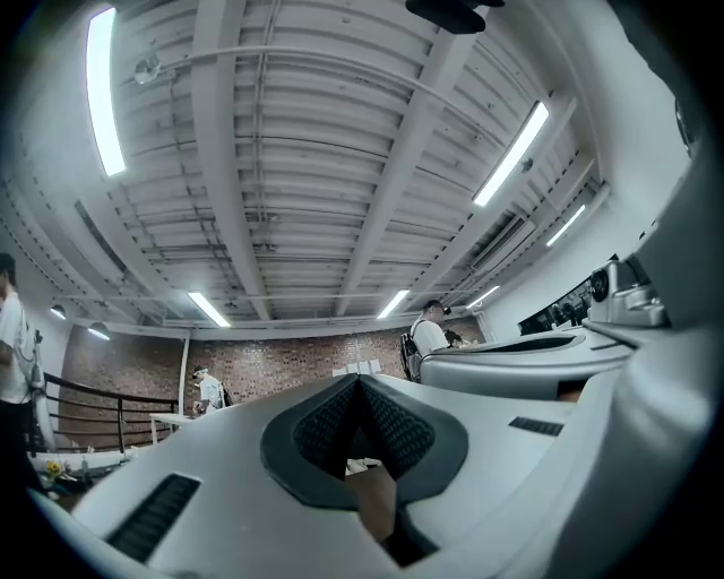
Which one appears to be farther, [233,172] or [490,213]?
[490,213]

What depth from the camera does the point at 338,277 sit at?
123.14 inches

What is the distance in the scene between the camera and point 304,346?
364.5 cm

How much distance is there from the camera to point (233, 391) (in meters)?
2.641

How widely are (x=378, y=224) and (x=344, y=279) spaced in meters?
1.425

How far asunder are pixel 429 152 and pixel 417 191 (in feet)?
1.638

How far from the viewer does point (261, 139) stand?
3.581ft

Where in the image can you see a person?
[428,338]

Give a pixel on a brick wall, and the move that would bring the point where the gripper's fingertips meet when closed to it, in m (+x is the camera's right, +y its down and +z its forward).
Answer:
[272, 363], offset (-1.820, 1.654, 3.112)

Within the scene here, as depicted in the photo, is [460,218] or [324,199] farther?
[460,218]

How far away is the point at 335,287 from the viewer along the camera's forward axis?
3410 millimetres

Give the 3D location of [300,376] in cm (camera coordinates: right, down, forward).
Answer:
(-120.1, 195.8, 325.1)

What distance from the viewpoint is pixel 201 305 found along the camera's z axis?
1.905 metres

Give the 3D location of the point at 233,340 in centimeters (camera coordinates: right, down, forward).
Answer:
(-275.0, 128.0, 321.0)

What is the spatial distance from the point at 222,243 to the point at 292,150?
151.1 centimetres

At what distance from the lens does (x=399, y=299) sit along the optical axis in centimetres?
290.5

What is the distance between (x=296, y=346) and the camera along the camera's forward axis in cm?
359.9

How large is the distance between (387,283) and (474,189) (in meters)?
2.376

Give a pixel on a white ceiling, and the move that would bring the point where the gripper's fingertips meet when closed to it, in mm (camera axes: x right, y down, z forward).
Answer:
[304,170], offset (-516, -1161, 1334)

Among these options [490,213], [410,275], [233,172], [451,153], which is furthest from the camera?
[410,275]
